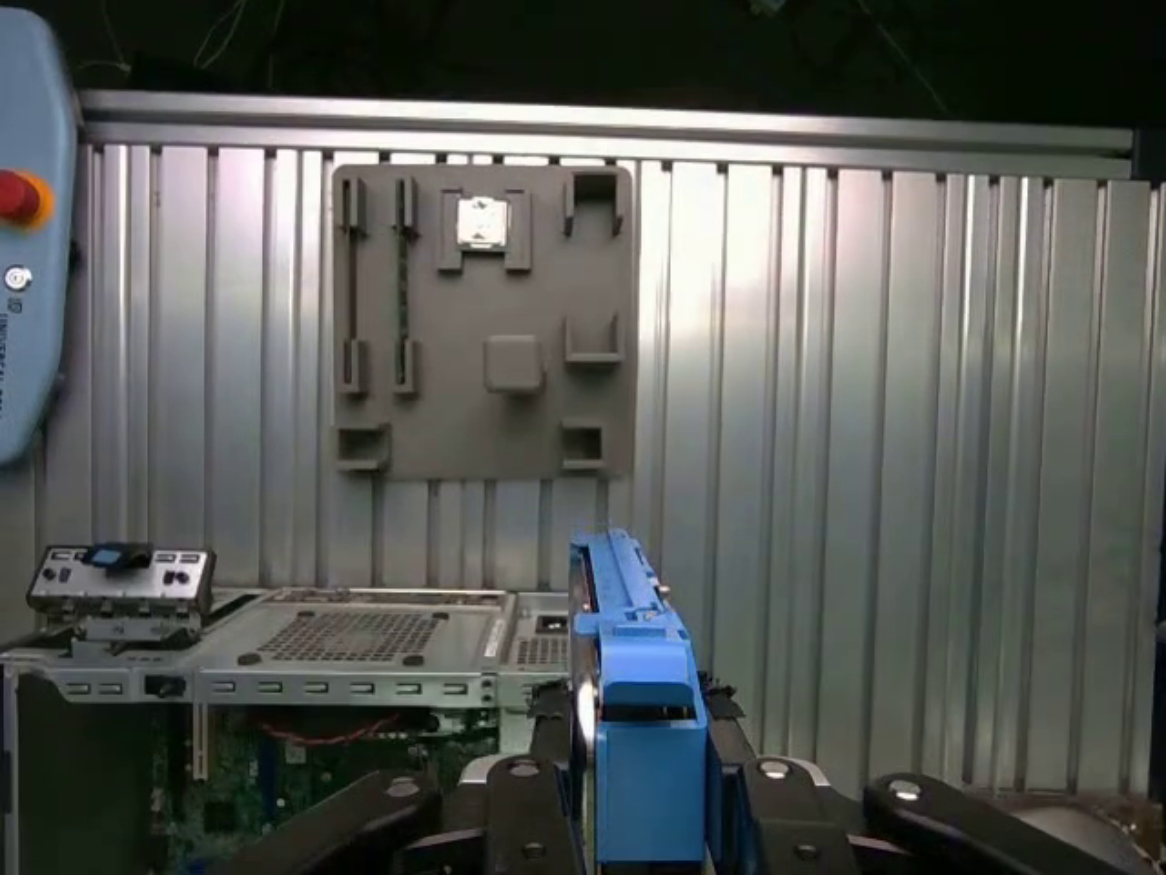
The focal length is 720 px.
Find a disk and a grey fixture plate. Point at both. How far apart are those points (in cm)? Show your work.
Disk: at (618, 611), depth: about 16.9 cm
Grey fixture plate: at (483, 319), depth: about 49.6 cm
Difference across the image: about 14.7 cm
Depth difference = 49.6 - 16.9 = 32.7 cm
Total distance = sqrt(difference across the image^2 + depth difference^2) = sqrt(14.7^2 + 32.7^2) = 35.9 cm
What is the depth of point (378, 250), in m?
0.491
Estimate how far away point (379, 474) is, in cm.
50.3
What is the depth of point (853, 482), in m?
0.515
